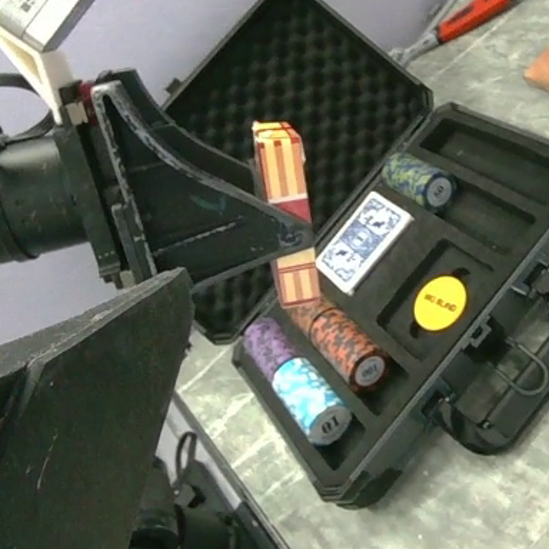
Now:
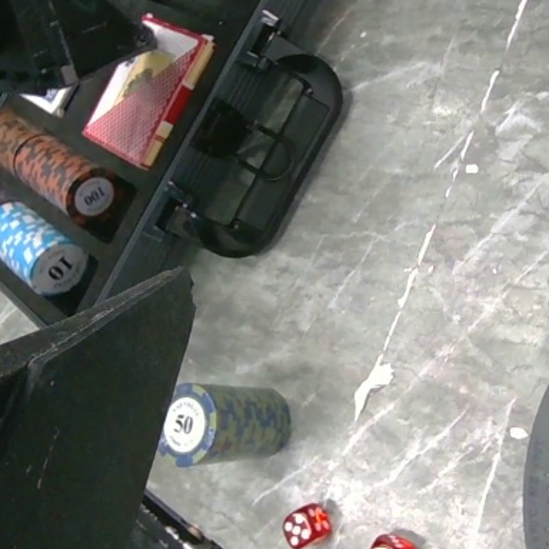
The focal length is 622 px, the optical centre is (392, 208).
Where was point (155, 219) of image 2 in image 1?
[421, 405]
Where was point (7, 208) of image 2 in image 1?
[298, 362]
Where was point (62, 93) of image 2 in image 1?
[357, 276]
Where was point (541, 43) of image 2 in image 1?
out of view
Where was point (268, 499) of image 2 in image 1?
out of view
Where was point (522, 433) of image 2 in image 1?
out of view
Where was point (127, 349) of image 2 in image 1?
on the gripper
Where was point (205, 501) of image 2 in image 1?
out of view
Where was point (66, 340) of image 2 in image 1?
on the gripper
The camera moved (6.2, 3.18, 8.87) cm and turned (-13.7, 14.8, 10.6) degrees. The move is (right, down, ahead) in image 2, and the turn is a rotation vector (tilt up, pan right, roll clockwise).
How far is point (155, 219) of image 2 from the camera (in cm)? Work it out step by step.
In image 1: (421, 405)
Lens distortion: small
With the camera's turn undone = (421, 405) rotated by (13.7, -14.8, -10.6) degrees = (282, 258)
Disparity in x = 282 - 155 = 127 px
Pixels from centre = 282 - 392 = -110 px
Depth = (focal length * move right - pixels from centre * move ahead) / disparity = (622 * 6.2 - (-110) * 8.87) / 127 = (3856.4 - (-975.7)) / 127 = 4832.1 / 127 = 38.0 cm
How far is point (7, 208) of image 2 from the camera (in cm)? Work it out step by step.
In image 1: (298, 362)
Lens distortion: small
With the camera's turn undone = (298, 362) rotated by (13.7, -14.8, -10.6) degrees = (148, 246)
Disparity in x = 148 - 7 = 141 px
Pixels from centre = 148 - 392 = -244 px
Depth = (focal length * move right - pixels from centre * move ahead) / disparity = (622 * 6.2 - (-244) * 8.87) / 141 = (3856.4 - (-2164.28)) / 141 = 6020.68 / 141 = 42.7 cm
